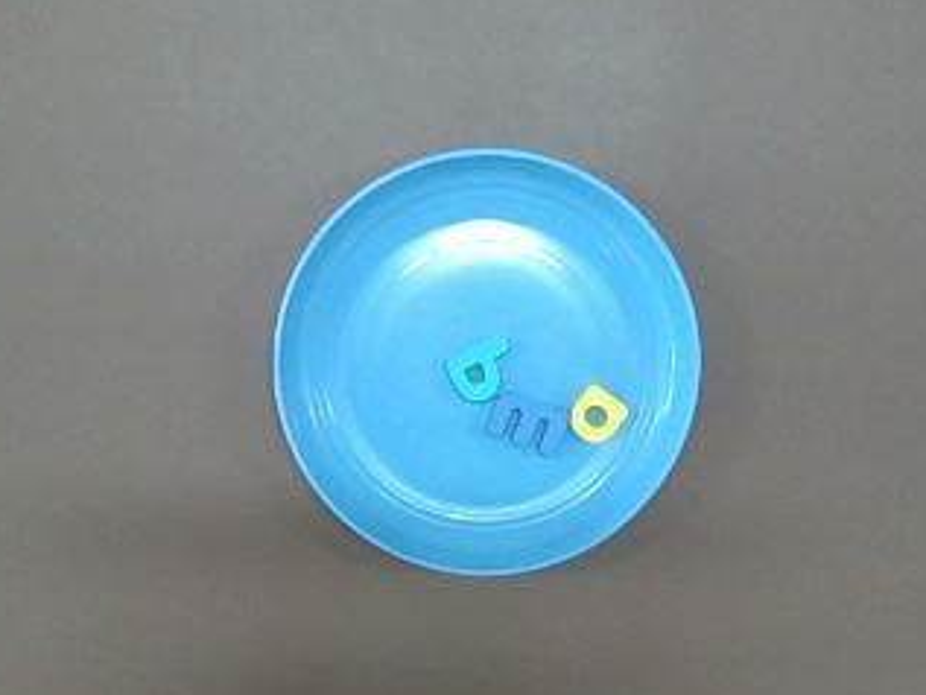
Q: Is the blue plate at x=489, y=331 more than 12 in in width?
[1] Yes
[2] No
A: 2
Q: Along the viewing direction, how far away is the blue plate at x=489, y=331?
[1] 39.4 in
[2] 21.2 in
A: 2
